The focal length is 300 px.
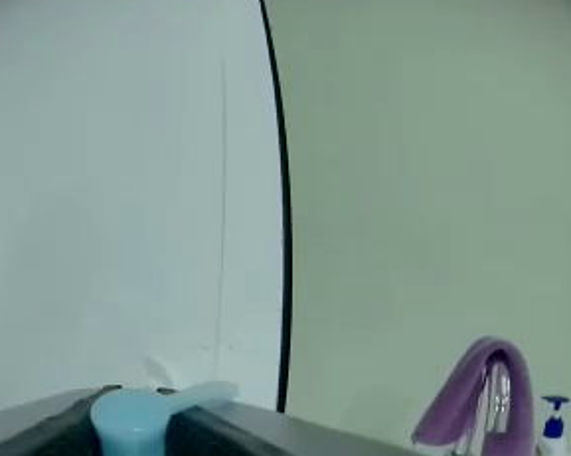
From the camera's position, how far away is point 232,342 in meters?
0.425

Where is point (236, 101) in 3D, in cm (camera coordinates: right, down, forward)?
(-7.8, -23.6, 54.0)

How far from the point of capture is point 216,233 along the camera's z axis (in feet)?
1.536

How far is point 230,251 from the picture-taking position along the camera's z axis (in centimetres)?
46.2

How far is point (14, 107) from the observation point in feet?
1.735

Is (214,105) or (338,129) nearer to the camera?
(214,105)

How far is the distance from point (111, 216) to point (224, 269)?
0.746 feet

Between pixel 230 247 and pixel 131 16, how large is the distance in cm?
67.0

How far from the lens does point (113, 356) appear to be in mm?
398

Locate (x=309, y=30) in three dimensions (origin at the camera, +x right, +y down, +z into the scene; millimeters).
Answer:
(107, -552, 817)

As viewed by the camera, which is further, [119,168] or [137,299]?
[119,168]

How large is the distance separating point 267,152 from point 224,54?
0.255m

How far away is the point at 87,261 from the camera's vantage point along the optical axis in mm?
436

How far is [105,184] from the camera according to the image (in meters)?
0.479

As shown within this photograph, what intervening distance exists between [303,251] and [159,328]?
0.340 metres

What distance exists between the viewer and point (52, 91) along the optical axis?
542 mm

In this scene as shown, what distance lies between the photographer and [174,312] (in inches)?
16.85

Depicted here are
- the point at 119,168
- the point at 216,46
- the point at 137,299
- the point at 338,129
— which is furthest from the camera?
the point at 338,129

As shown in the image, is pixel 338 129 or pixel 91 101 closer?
pixel 91 101

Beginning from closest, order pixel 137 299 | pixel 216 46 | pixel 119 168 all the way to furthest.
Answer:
pixel 137 299 → pixel 119 168 → pixel 216 46

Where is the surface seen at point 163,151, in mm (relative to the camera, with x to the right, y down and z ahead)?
(-213, -145, 504)

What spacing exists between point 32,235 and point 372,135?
78.6 centimetres

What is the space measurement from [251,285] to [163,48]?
1.803 ft
